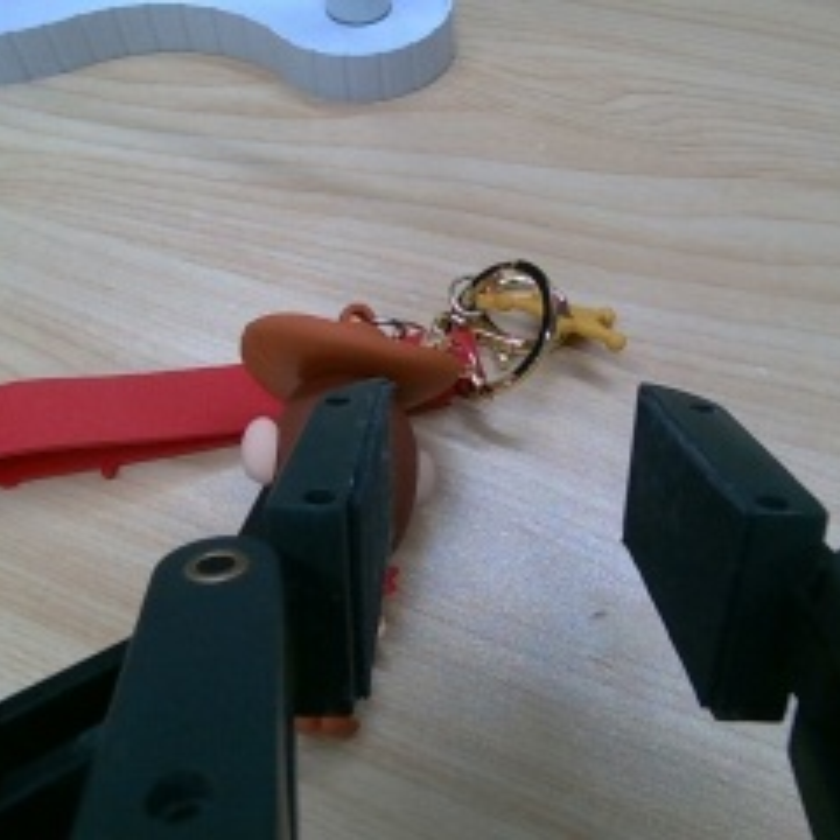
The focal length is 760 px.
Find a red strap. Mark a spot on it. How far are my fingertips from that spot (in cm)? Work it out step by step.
Where the fingertips would meet: at (509, 478), depth: about 11.2 cm
Red strap: at (40, 428), depth: about 14.8 cm
Ahead = object depth - fingertip depth = 14.8 - 11.2 = 3.6 cm
Right of the fingertips: about -8.9 cm
Down from the fingertips: about -0.7 cm
Total distance = sqrt(ahead^2 + right^2 + down^2) = sqrt(3.6^2 + (-8.9)^2 + (-0.7)^2) = 9.6 cm
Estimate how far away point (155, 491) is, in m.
0.155
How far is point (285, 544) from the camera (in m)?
0.074
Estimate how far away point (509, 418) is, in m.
0.165
